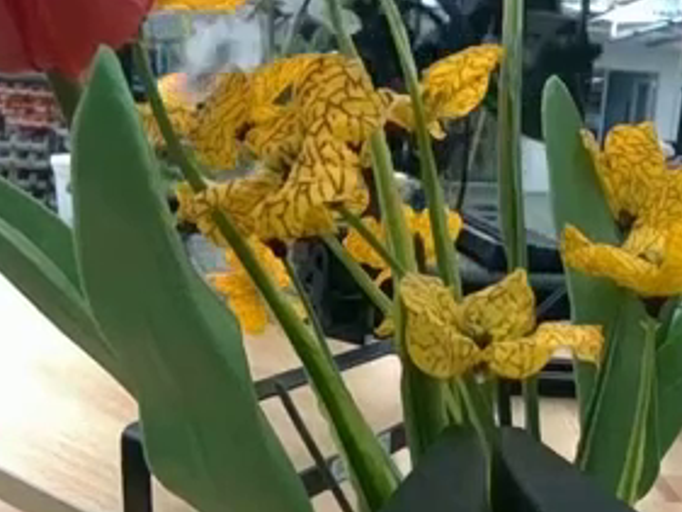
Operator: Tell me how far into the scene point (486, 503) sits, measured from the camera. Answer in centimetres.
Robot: Approx. 7.9cm.
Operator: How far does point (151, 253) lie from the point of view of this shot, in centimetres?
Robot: Approx. 9.9cm.
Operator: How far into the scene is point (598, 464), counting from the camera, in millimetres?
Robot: Approx. 139mm.
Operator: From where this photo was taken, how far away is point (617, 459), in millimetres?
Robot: Approx. 139mm.
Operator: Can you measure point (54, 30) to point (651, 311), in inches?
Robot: Approx. 4.3in.
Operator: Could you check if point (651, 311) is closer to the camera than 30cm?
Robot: Yes.
